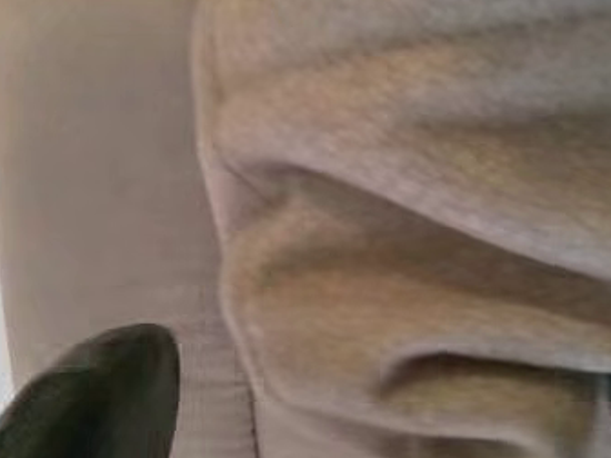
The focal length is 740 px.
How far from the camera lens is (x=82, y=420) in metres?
0.074

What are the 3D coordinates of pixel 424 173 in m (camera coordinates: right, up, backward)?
(0.012, 0.006, -0.076)

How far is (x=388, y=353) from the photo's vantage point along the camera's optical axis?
3.22 inches

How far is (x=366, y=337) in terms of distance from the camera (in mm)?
83

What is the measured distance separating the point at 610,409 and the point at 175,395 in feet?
0.195

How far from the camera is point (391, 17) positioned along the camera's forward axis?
0.073 metres

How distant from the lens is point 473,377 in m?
0.083

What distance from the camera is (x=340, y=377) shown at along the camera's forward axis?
8.5 cm

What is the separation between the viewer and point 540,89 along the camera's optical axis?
0.242 feet

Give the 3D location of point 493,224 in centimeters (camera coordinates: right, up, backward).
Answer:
(1.9, 0.0, -7.6)

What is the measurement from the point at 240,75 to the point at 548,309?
4.4cm

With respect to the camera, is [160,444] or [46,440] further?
[160,444]

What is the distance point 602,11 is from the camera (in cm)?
7.2

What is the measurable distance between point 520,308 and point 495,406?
0.040 feet

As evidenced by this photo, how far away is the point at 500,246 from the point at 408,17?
1.01 inches

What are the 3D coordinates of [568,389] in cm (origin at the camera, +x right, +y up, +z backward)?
(3.1, -1.9, -8.5)

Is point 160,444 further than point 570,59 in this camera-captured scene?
Yes

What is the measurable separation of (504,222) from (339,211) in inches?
0.74

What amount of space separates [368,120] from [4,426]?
0.048 m

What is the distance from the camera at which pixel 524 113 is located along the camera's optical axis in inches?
2.94
